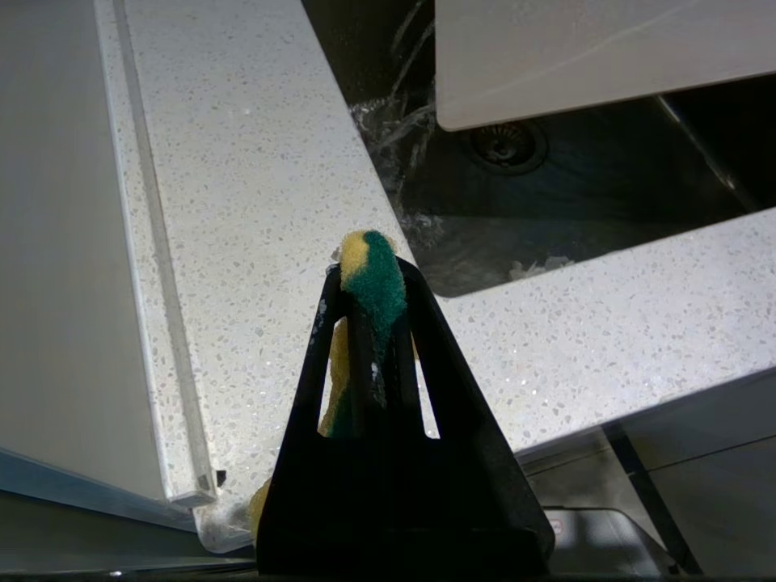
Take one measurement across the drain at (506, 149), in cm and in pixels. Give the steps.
Actual size ≈ 10.3 cm
Opposite edges: (475, 155), (547, 142)
Apparent size = √((547 − 475)² + (155 − 142)²) = 73 px
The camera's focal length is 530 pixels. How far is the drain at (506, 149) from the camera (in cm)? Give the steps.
Distance = focal length × actual size ÷ apparent size = 530 × 10.3 ÷ 73 = 74.8 cm
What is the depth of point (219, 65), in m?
0.443
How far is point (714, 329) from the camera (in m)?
0.321
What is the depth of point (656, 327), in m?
0.322
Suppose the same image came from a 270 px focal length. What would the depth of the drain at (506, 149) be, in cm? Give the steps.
Distance = focal length × actual size ÷ apparent size = 270 × 10.3 ÷ 73 = 38.1 cm
